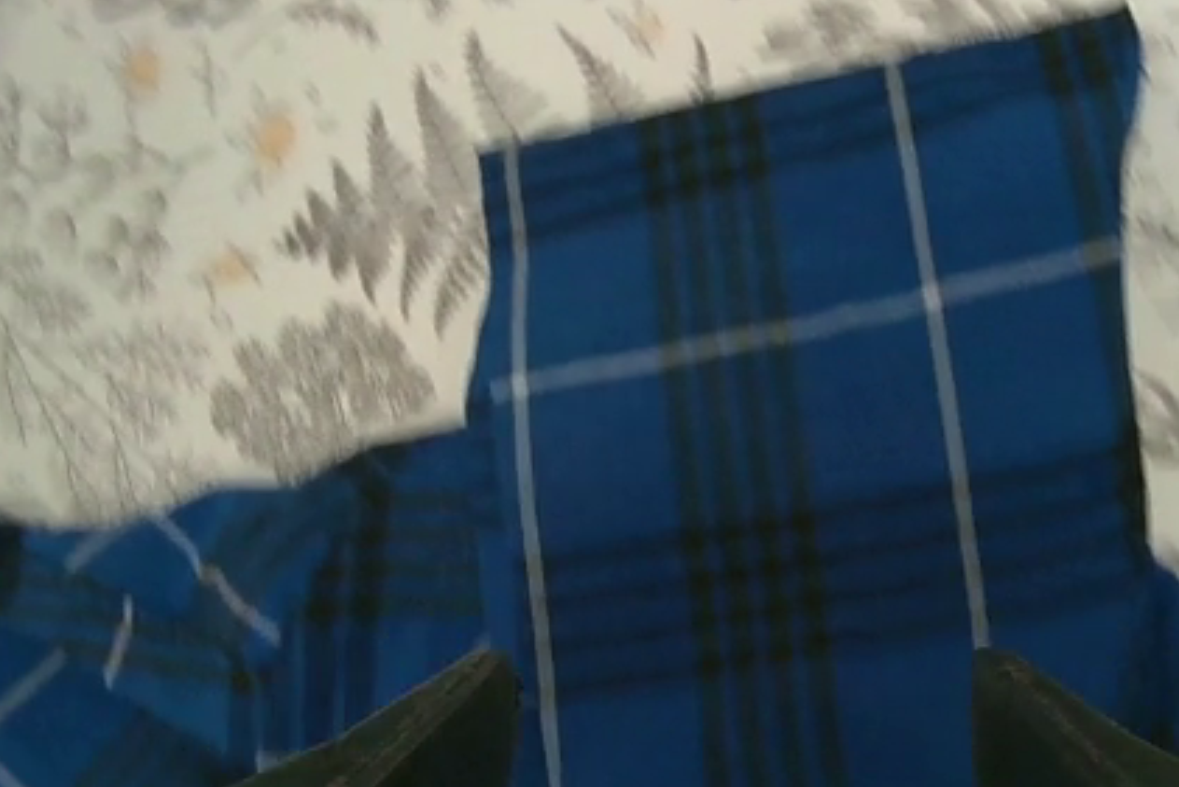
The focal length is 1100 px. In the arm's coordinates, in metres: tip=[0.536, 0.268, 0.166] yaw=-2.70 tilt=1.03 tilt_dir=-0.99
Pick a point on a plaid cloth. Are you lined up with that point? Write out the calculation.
Plaid cloth: pixel (793, 449)
Going straight down, the gripper lands at: (858, 686)
Error right in the picture ≈ -0.013 m
Error up in the picture ≈ 0.056 m
Picture right, in the arm's axes = (cos(yaw), sin(yaw)) = (cos(-2.70), sin(-2.70)) = (-0.904, -0.427)
Picture up, in the arm's axes = (-sin(yaw), cos(yaw)) = (0.427, -0.904)
Move = error right × picture right + error up × picture up = -0.013 × (-0.904, -0.427) + 0.056 × (0.427, -0.904) = (0.036, -0.045) m
New position = tip + move = (0.536, 0.268) + (0.036, -0.045) = (0.572, 0.223) m
Length of the move = √(0.036² + (-0.045)²) = 0.058 m
Lined up (within 0.02 m)? 0.058 ≥ 0.02, so no
